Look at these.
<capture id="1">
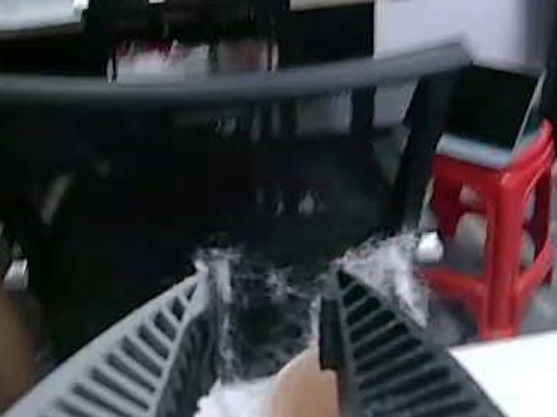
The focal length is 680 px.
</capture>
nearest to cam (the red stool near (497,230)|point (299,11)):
The red stool near (497,230).
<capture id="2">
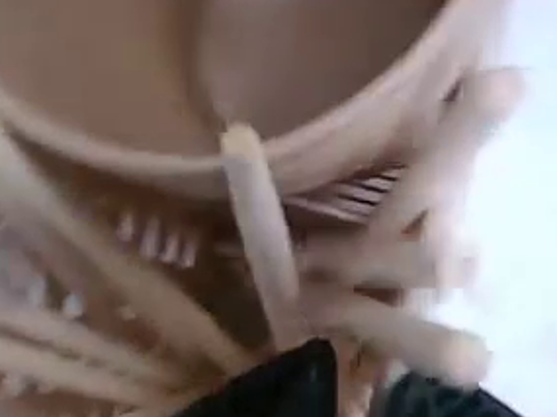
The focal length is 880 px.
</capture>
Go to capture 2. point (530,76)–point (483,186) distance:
3 centimetres.
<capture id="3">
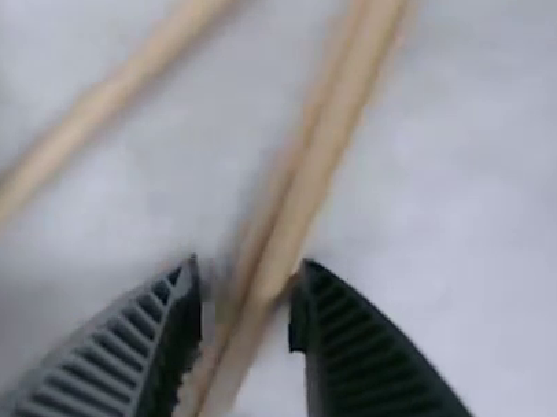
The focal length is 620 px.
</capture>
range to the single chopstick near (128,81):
11 centimetres.
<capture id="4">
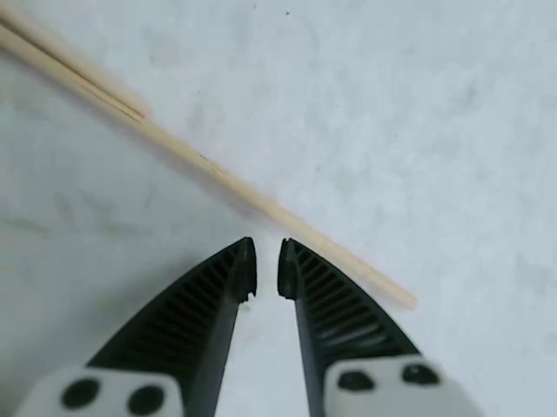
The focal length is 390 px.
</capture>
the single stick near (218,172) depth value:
16 centimetres.
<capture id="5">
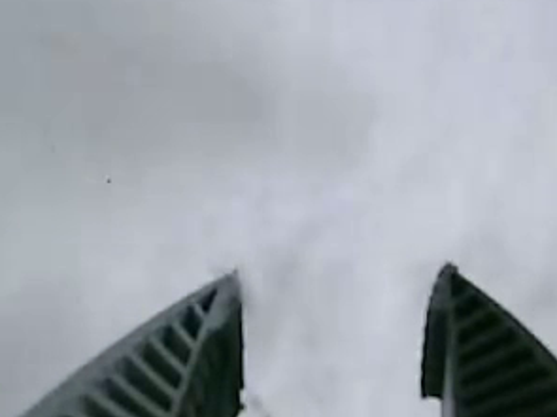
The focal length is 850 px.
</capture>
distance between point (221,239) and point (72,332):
4 centimetres.
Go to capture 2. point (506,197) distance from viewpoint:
25 centimetres.
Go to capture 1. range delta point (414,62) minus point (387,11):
-181 centimetres.
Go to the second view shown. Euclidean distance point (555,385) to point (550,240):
4 centimetres.
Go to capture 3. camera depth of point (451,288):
14 centimetres.
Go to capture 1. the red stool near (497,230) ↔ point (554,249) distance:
51 centimetres.
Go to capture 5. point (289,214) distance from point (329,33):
4 centimetres.
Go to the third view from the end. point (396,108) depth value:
11 centimetres.
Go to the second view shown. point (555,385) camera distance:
24 centimetres.
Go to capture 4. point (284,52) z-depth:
17 centimetres.
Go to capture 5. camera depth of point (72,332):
18 centimetres.
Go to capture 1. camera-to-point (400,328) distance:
11 centimetres.
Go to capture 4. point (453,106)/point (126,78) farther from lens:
Point (453,106).
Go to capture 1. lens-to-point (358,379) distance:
10 centimetres.
